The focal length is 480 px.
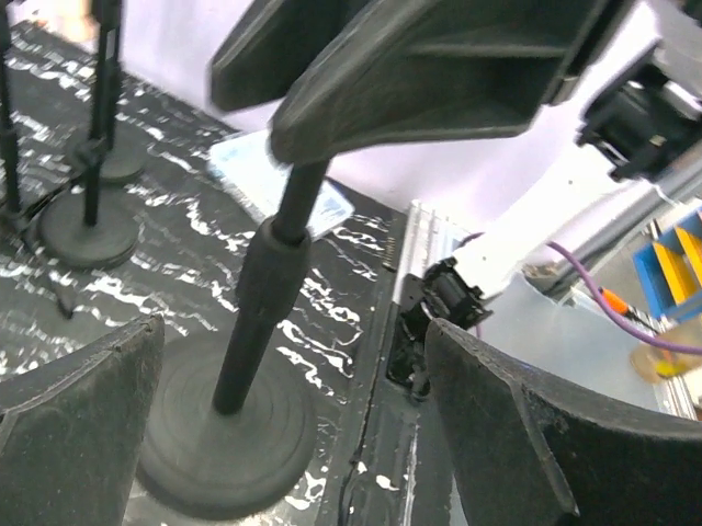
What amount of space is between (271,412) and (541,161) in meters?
0.68

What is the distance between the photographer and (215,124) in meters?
0.79

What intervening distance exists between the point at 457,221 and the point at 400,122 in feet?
2.67

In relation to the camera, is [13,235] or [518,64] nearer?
[518,64]

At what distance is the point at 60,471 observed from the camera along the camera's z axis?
0.08 m

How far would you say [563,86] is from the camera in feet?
0.46

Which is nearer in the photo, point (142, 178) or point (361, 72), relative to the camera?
point (361, 72)

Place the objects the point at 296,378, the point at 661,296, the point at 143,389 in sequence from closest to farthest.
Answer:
the point at 143,389, the point at 296,378, the point at 661,296

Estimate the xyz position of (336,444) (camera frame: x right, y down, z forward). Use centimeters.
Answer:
(-1.8, 20.5, 53.5)

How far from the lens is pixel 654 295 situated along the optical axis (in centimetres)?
273.2

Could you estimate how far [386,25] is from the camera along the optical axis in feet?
0.32

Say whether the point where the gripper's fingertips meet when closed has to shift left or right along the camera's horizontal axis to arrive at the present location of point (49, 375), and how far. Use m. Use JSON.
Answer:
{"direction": "left", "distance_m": 0.041}

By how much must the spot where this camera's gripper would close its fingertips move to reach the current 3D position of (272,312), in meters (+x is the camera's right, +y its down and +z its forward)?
(-0.012, 0.000, 0.032)

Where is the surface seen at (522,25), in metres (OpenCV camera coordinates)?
(0.043, -0.060, 0.124)

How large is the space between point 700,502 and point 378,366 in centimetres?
58.7

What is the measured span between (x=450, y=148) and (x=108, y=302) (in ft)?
1.93

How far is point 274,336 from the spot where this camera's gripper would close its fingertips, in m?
0.45

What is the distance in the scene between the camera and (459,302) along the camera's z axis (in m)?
0.58

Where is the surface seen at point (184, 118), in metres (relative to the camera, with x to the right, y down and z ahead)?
(-0.276, -0.239, 0.762)

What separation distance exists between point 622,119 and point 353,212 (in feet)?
1.43

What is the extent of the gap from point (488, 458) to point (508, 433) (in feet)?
0.04

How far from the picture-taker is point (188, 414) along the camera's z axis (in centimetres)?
24.8

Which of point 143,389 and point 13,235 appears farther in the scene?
point 13,235

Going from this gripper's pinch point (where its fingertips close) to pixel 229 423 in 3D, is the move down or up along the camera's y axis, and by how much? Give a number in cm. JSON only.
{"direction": "down", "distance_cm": 6.9}

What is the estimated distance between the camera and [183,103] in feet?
2.58

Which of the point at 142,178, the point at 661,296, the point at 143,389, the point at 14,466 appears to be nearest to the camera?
the point at 14,466

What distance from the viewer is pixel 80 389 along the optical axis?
8.8cm
